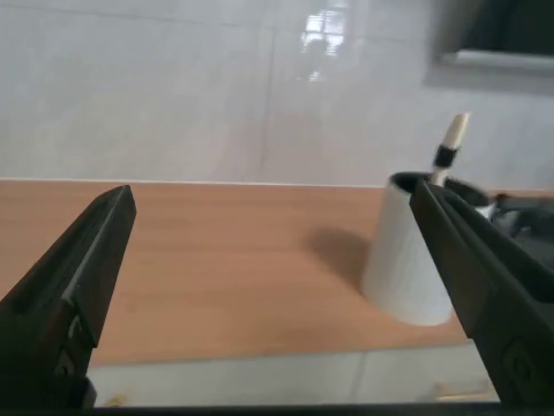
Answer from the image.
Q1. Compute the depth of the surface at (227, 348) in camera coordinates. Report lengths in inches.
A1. 19.0 inches from the camera.

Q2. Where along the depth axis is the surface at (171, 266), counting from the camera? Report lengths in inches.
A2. It's about 24.7 inches away.

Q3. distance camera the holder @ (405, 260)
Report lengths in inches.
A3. 21.6 inches from the camera.

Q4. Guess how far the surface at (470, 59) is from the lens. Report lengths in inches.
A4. Roughly 36.7 inches from the viewpoint.

